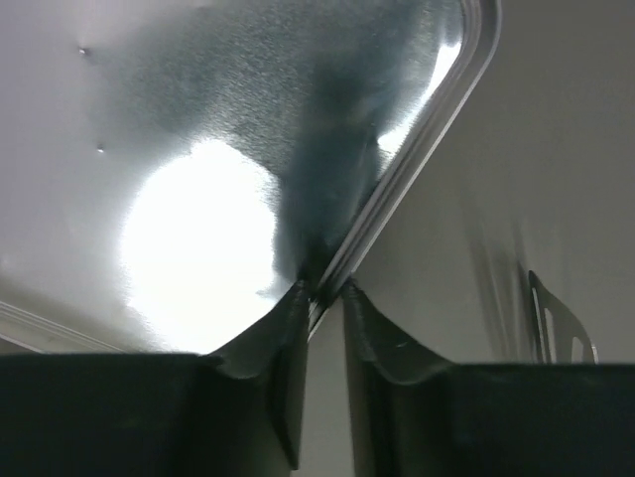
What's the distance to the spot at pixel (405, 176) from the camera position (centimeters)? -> I'd estimate 13.5 centimeters.
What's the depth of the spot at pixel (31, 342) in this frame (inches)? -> Approximately 6.9 inches.
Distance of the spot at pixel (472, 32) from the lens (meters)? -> It's about 0.117 meters away.
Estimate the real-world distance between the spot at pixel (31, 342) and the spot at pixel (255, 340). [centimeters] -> It's about 14.7 centimeters.
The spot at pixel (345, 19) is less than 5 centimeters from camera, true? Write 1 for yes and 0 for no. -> 0
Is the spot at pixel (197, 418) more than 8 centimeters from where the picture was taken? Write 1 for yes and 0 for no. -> 0
